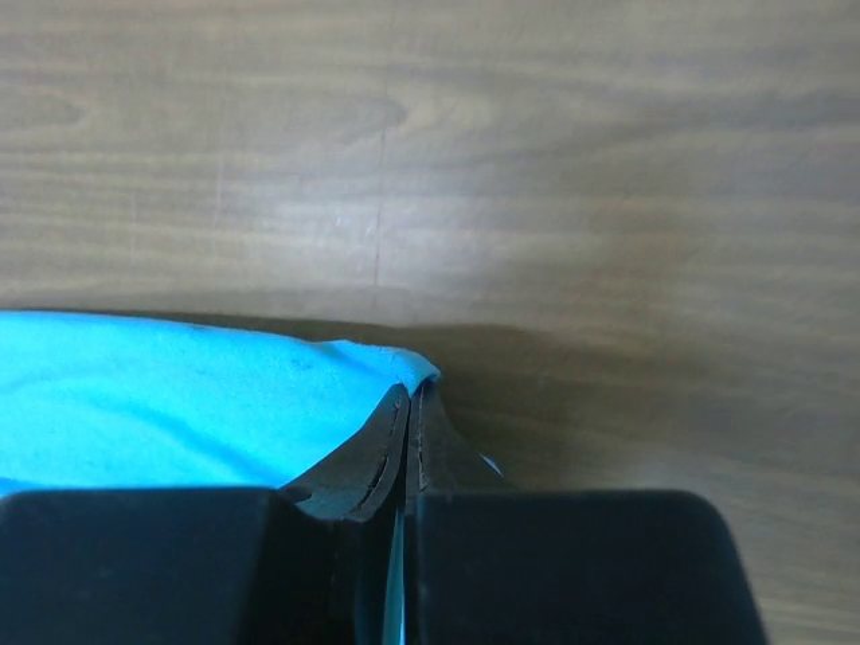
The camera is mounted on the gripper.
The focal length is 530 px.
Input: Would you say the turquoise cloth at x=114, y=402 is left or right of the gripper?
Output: Left.
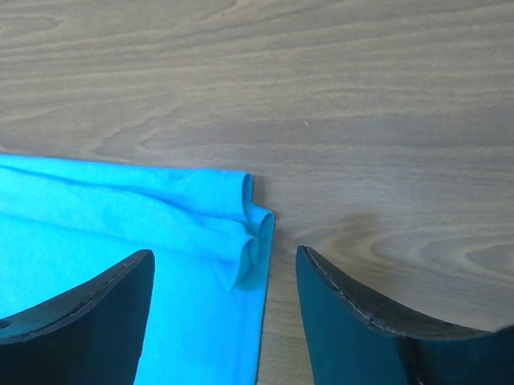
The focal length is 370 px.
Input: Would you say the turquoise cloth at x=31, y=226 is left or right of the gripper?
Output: Left.
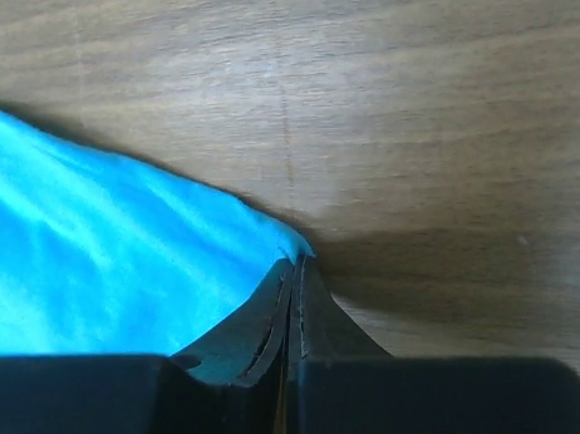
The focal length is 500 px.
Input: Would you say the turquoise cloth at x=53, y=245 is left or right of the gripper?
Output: Left.
